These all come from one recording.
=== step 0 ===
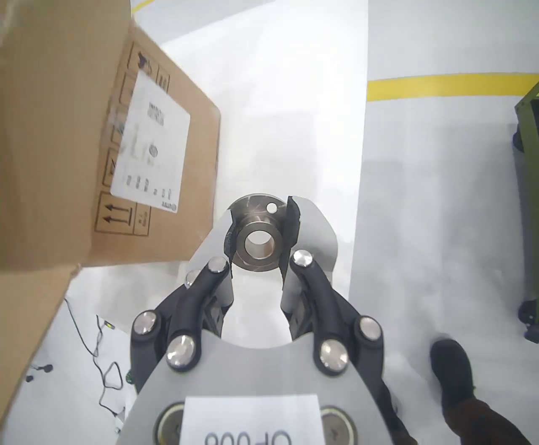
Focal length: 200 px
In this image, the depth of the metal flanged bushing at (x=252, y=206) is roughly 125 millimeters.
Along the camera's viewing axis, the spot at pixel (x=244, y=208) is 125 millimeters out.
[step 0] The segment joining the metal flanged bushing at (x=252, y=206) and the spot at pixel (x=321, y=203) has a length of 139 millimeters.
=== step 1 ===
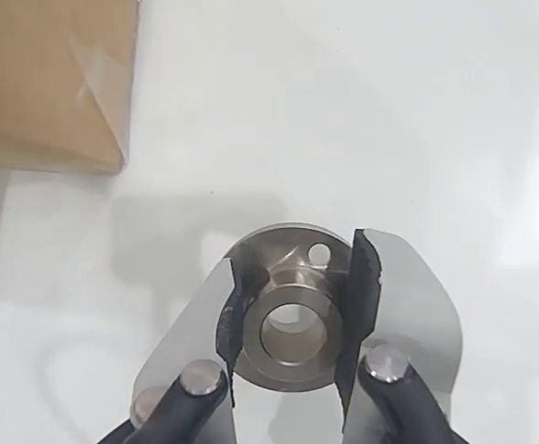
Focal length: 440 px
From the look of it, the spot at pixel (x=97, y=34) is 159 millimeters from the camera.
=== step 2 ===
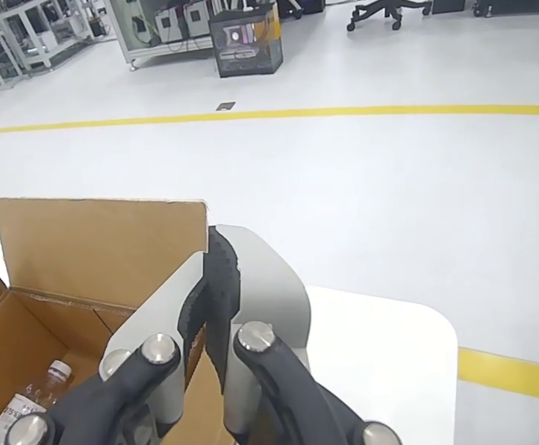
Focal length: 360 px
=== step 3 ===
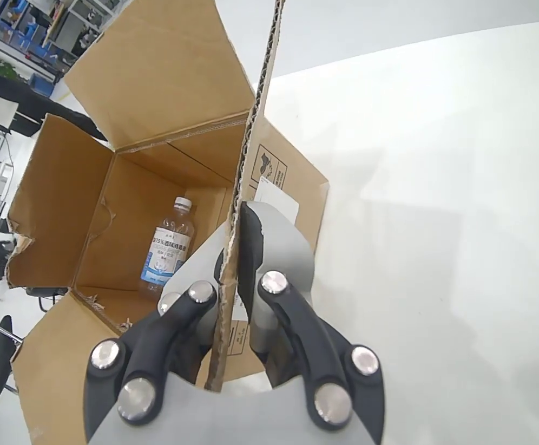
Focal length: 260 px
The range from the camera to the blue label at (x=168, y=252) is 404 millimeters.
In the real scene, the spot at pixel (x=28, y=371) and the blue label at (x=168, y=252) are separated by 224 millimeters, point to point.
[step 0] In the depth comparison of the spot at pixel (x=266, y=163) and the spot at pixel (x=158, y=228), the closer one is the spot at pixel (x=158, y=228).
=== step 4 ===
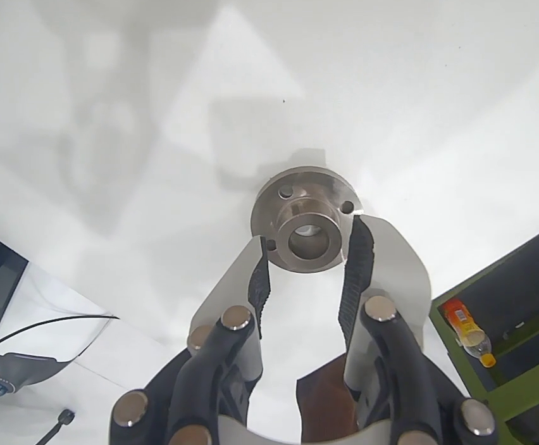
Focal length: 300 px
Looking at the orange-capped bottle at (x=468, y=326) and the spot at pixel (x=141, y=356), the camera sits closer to the orange-capped bottle at (x=468, y=326).
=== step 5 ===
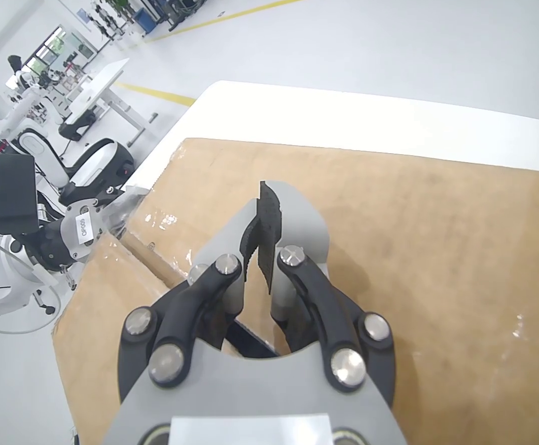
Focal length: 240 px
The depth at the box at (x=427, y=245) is 100 millimeters.
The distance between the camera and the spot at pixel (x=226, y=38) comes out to 2422 millimeters.
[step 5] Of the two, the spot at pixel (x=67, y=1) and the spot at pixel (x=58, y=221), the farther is the spot at pixel (x=67, y=1).
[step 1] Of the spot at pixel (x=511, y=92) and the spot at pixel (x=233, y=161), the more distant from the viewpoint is the spot at pixel (x=233, y=161).
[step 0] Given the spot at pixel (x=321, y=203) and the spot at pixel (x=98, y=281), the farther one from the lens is the spot at pixel (x=98, y=281).
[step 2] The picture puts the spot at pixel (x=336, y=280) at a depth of 1301 millimeters.
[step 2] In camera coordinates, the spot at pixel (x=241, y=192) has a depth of 1780 millimeters.
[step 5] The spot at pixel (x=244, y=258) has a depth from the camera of 94 millimeters.
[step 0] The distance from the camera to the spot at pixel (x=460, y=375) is 555 millimeters.
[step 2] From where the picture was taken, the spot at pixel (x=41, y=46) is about 4025 millimeters away.
